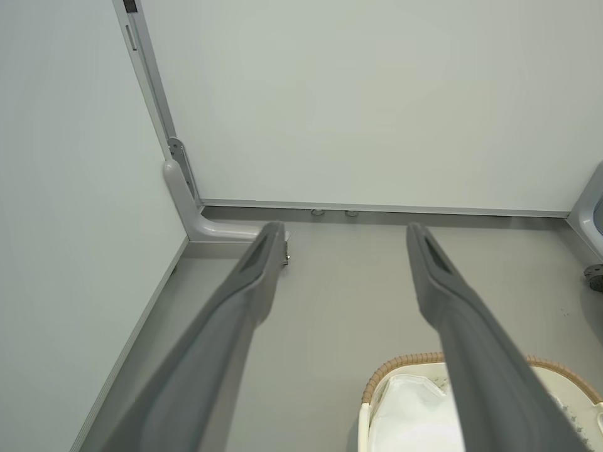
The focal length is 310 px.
1. The spot at pixel x=212, y=196 — depth? Tell me briefly.
29.6 inches, roughly.
2. The spot at pixel x=409, y=436 — depth? Tell me briefly.
15.3 inches, roughly.
3. The spot at pixel x=582, y=290 — depth? Tell me briefly.
23.4 inches, roughly.
4. The spot at pixel x=38, y=275 — depth? Tell me briefly.
13.2 inches, roughly.
